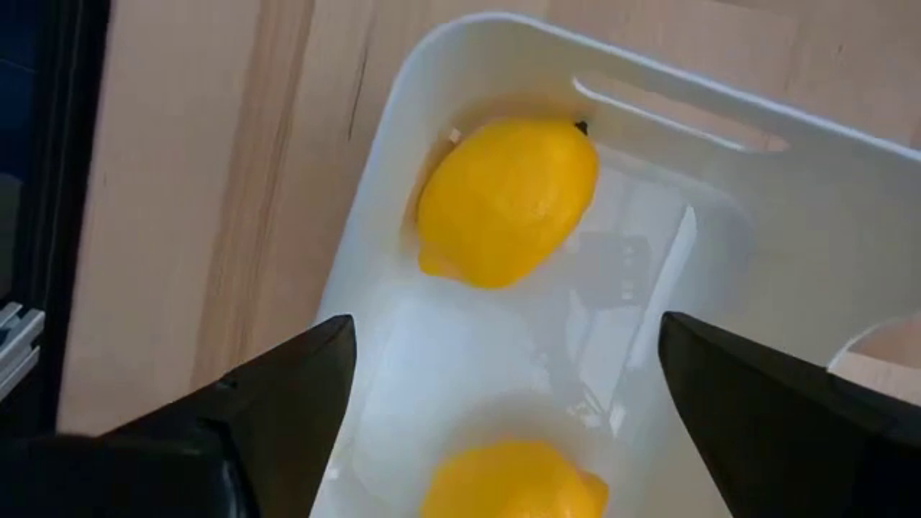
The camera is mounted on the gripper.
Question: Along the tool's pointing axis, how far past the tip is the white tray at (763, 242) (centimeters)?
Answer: 7.6cm

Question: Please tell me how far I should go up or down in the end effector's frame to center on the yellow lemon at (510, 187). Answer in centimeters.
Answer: up: 2.7cm

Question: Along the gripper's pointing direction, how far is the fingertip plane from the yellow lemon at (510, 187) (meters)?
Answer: 0.043m

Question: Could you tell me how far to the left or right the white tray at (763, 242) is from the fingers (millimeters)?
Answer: right: 109mm

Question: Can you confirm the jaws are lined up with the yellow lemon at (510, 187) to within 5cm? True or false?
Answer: true

